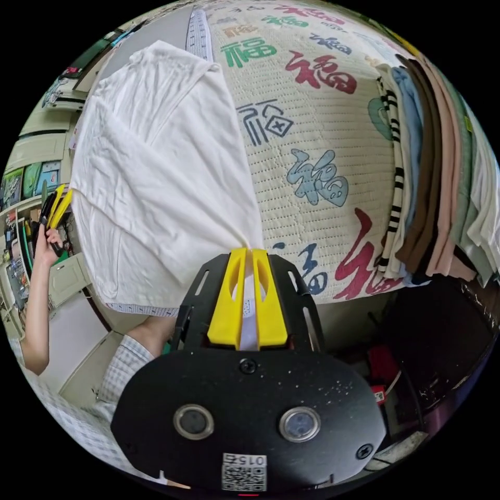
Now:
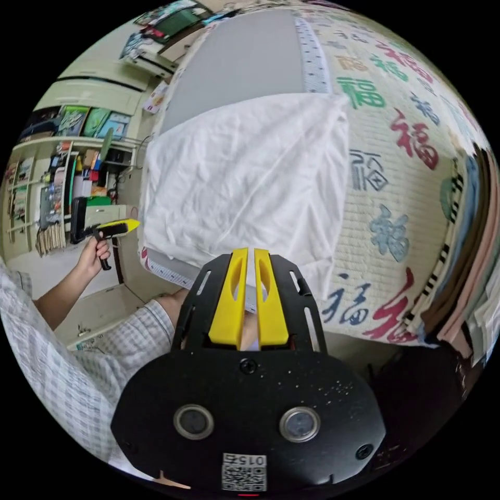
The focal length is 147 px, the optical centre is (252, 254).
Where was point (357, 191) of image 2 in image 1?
[258, 146]
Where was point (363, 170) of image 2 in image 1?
[259, 122]
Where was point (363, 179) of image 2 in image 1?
[261, 131]
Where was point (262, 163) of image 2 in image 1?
[152, 162]
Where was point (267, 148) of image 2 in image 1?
[153, 145]
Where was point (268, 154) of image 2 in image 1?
[155, 151]
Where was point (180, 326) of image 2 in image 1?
on the gripper
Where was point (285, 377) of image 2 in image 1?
on the gripper
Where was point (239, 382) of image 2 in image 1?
on the gripper
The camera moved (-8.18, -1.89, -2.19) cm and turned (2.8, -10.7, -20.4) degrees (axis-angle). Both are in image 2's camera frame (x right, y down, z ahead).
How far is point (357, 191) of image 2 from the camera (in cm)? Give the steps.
Match in image 1: (258, 146)
Lens distortion: too large to triangulate
Depth ≈ 18.9 cm
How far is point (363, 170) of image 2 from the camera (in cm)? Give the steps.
Match in image 1: (259, 122)
Lens distortion: too large to triangulate
Depth ≈ 17.6 cm
